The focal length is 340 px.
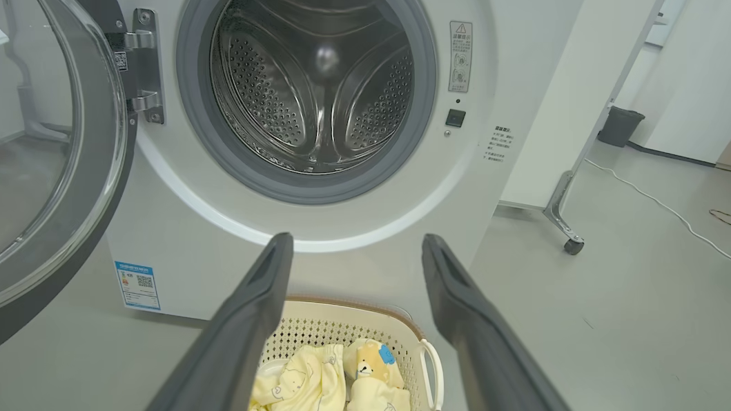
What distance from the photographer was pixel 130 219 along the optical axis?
0.507 m

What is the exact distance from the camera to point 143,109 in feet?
1.349

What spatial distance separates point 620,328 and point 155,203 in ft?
3.645

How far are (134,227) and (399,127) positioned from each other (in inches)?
17.11

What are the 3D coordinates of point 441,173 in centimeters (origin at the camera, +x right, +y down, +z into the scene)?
(11.0, -4.6, 49.0)

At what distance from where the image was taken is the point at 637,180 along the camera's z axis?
81.74 inches

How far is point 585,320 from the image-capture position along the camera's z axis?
35.56 inches

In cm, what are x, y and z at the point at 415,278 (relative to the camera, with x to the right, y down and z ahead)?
(8.3, 12.2, 57.0)

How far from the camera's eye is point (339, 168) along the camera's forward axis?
20.71 inches

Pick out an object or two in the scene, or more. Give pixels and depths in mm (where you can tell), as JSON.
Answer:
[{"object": "cable", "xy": [677, 214]}, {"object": "drum", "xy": [317, 71], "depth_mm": 525}, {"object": "basket", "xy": [411, 340], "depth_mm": 561}, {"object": "dark bin", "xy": [618, 127], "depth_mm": 2778}]

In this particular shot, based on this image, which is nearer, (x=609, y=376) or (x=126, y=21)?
(x=126, y=21)

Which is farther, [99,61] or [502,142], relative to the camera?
[502,142]

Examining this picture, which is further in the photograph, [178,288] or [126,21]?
[178,288]

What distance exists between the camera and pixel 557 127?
1.158 metres

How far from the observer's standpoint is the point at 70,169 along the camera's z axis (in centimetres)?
32.5

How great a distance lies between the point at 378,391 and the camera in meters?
0.505

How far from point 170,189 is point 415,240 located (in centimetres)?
37.1
